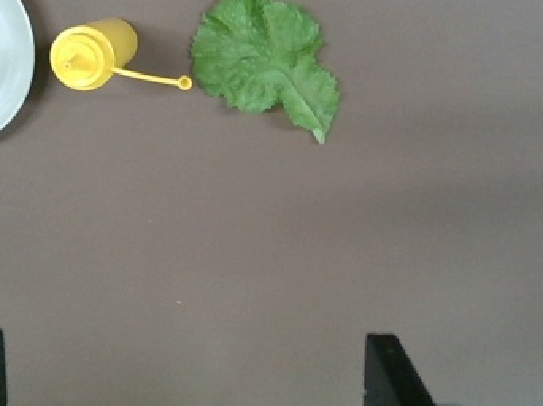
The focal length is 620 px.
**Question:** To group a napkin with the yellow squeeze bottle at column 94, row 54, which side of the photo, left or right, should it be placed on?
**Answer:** left

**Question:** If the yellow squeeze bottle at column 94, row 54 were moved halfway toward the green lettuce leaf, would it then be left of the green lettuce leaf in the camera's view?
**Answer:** yes

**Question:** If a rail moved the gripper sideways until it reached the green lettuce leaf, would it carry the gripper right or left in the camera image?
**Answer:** right

